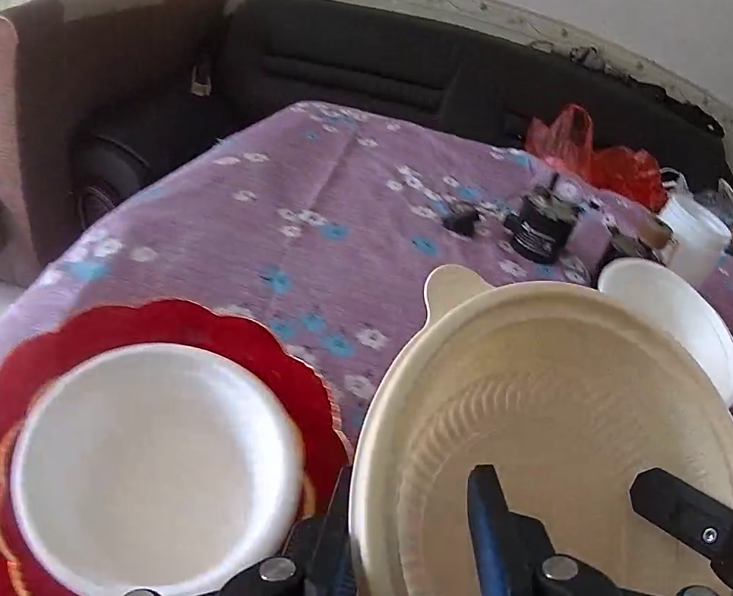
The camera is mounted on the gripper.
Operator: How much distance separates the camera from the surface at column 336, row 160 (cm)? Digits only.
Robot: 53.7
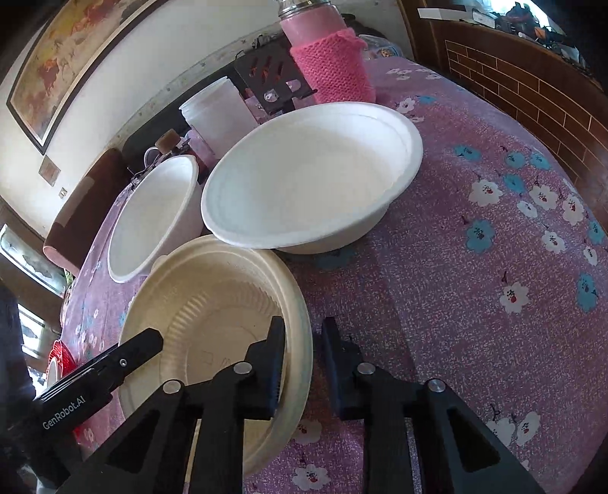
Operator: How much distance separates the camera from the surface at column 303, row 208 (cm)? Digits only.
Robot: 17.3
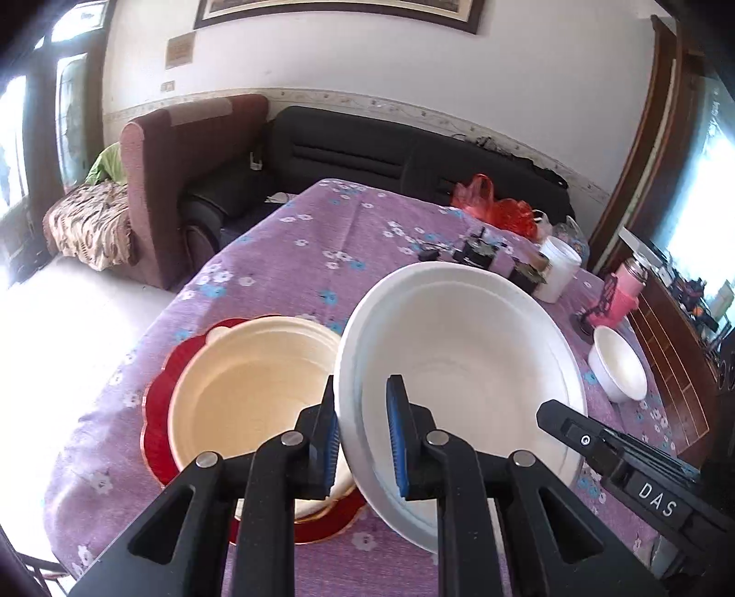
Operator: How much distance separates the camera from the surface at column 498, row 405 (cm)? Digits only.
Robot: 16.3
